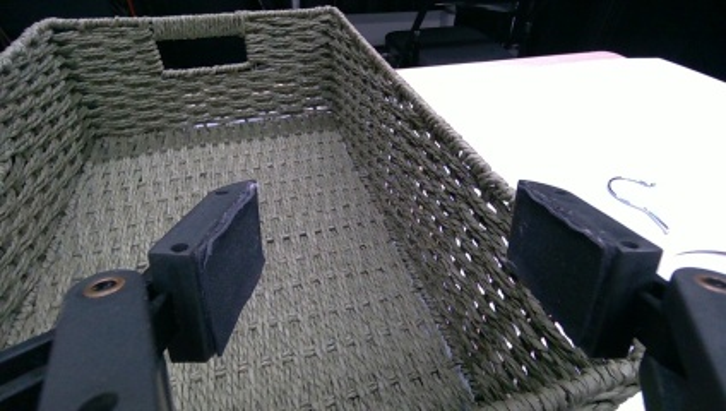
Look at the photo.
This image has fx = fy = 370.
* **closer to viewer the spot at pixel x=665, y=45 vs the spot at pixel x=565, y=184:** the spot at pixel x=565, y=184
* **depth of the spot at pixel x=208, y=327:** 76 mm
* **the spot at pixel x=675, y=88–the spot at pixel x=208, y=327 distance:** 759 mm
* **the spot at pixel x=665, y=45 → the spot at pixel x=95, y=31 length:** 1347 mm
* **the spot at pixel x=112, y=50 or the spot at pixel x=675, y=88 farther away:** the spot at pixel x=675, y=88
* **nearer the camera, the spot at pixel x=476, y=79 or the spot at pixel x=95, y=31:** the spot at pixel x=95, y=31
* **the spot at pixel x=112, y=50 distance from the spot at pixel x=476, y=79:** 465 mm
